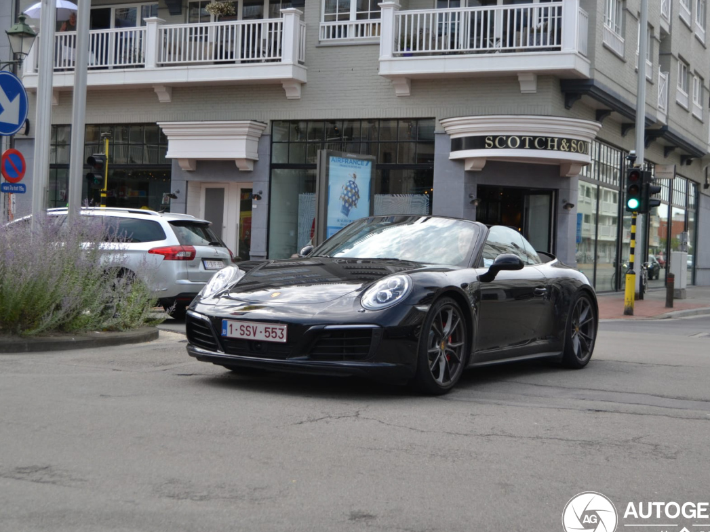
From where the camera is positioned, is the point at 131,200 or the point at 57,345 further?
the point at 131,200

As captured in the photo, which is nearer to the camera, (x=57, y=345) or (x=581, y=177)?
(x=57, y=345)

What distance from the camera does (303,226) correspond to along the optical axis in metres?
24.4

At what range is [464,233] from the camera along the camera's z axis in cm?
819

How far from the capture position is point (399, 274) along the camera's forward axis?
701 cm

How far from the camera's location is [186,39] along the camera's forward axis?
80.0 feet

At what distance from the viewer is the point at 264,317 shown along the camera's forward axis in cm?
677

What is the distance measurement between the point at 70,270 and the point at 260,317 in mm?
3618

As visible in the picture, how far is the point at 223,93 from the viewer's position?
80.7 ft

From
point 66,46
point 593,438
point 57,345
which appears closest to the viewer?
point 593,438

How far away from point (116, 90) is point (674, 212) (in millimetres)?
20429

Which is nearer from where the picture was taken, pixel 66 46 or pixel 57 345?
pixel 57 345

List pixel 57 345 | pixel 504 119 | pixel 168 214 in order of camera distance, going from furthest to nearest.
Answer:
pixel 504 119, pixel 168 214, pixel 57 345

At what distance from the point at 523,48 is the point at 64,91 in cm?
1210

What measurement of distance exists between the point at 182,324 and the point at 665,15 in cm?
2259

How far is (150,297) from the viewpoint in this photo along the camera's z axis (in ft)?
36.1

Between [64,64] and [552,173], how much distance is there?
12698 millimetres

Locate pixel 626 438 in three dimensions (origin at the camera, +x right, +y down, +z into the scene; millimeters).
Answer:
(1568, 993, 5800)

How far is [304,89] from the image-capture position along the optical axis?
940 inches

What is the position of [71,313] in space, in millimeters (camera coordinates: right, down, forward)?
(-2729, 457, 9601)

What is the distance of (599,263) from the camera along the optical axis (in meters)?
26.6

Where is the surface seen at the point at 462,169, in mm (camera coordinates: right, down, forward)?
(2426, -2167, 22566)

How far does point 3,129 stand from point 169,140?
42.0 ft
